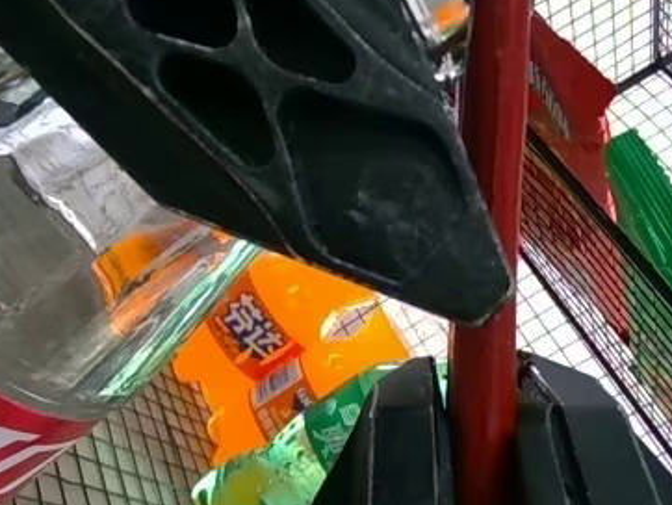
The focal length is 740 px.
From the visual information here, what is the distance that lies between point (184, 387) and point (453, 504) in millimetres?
339

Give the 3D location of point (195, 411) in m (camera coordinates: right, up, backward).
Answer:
(-0.073, -0.084, -0.383)

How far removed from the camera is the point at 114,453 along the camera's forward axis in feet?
0.962

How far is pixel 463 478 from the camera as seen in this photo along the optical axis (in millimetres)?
72

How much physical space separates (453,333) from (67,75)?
42 millimetres

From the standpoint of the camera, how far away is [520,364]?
0.273 ft

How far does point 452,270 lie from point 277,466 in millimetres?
253

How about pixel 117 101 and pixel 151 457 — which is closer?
pixel 117 101

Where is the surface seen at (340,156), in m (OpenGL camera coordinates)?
(0.001, 0.008, -0.063)

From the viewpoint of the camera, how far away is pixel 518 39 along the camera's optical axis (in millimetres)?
73

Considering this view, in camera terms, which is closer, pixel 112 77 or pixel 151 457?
pixel 112 77

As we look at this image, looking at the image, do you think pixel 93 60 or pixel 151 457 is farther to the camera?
pixel 151 457

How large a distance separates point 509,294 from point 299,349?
318mm

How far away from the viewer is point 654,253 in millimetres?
188

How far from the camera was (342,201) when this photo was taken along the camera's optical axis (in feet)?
0.207

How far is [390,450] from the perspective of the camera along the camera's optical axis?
72 mm

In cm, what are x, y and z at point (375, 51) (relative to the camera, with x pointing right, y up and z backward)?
(0.3, 1.7, -6.3)

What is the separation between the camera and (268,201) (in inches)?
2.42

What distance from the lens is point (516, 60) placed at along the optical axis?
0.236 ft

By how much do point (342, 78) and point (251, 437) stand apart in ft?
1.019
